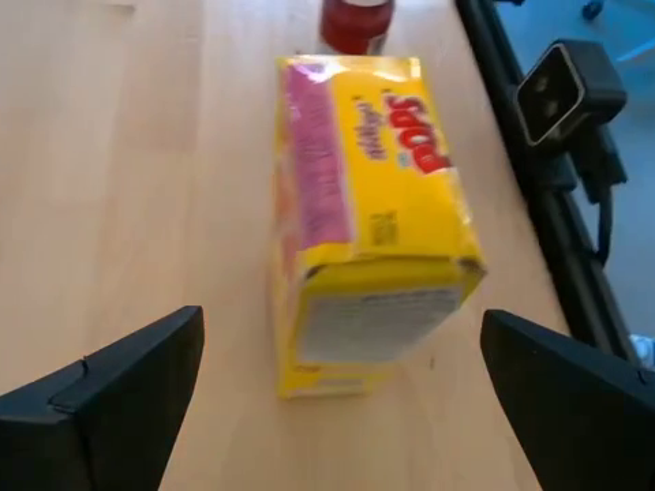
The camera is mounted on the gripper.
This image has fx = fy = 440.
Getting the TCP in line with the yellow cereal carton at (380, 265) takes 0.006 m right and 0.022 m up.
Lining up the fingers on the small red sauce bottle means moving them 0.017 m right and 0.082 m up.
